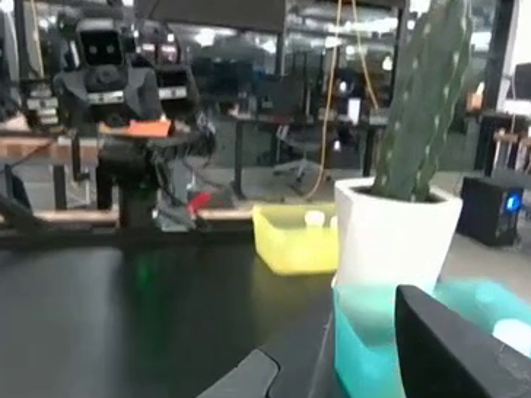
Would the teal bin at column 487, row 305 remain out ahead of the end effector after it moves 60 cm forward?
1) Yes
2) No

2)

Lateral shift needed to align the end effector with the teal bin at column 487, row 305?
1) right by 14.8 cm
2) left by 14.8 cm

1)

